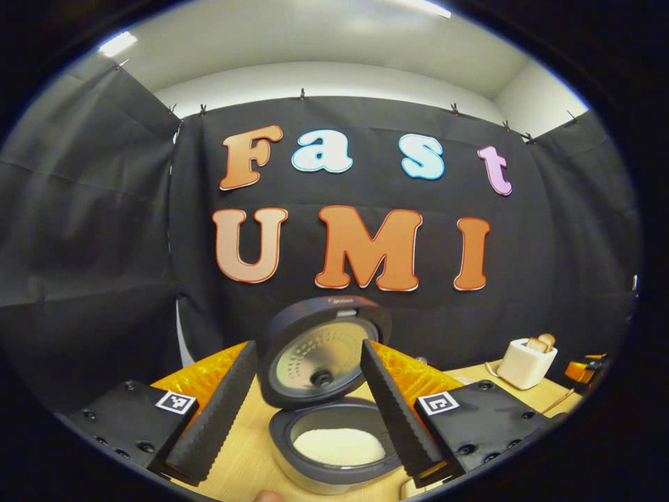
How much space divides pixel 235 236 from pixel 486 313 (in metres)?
1.07

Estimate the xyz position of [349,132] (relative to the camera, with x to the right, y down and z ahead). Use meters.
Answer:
(0.076, -0.542, 0.789)

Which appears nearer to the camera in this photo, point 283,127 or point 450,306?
point 450,306

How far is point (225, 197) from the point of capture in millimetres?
790

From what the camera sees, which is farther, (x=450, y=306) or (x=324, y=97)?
(x=324, y=97)

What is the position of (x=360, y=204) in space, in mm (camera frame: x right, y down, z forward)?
(93, -181, 755)

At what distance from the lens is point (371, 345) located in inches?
5.44

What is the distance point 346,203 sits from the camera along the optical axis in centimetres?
75.7

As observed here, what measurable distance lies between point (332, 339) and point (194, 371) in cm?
24.0

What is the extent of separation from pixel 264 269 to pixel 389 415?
75.4cm

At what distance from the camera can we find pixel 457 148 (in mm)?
768

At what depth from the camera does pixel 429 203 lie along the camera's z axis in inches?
29.59

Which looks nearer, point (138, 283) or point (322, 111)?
point (138, 283)

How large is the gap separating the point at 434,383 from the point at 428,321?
75.4cm

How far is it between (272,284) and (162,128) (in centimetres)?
101.5

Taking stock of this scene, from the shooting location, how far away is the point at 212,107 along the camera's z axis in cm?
83.3

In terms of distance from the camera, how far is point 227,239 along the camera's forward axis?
2.602 feet

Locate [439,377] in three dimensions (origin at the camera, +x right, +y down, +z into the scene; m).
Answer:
(0.057, 0.072, 0.088)

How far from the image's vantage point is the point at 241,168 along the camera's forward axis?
78.8cm

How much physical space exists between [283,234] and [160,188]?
632 millimetres

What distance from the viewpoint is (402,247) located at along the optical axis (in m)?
0.74
